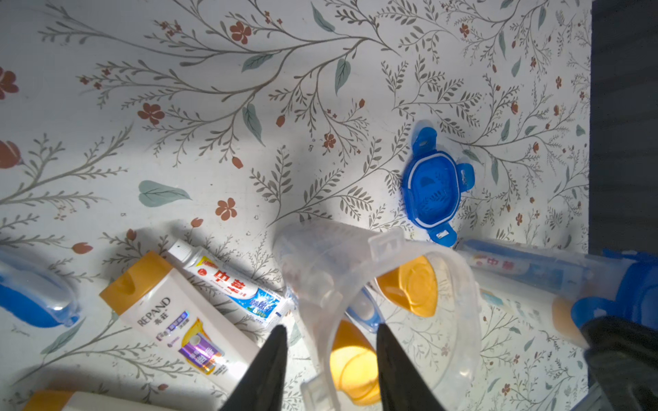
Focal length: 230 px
Checking: how far is the toothpaste tube located at [231, 285] from my camera right now? Answer: 0.176 metres.
Checking: how far is the spot at pixel [64, 210] from my camera right now? Answer: 0.150 metres.
Checking: how far is the spot at pixel [534, 85] from my camera right now? Answer: 0.335 metres.
Checking: how far is the spot at pixel [501, 98] from my camera right now? Answer: 0.310 metres.
Checking: how far is the spot at pixel [333, 24] from my camera right now? Answer: 0.212 metres.
Checking: how far is the spot at pixel [545, 120] from my camera right now? Answer: 0.352 metres.
Estimate how far from the lens the spot at pixel [205, 153] is. Answer: 0.179 metres.
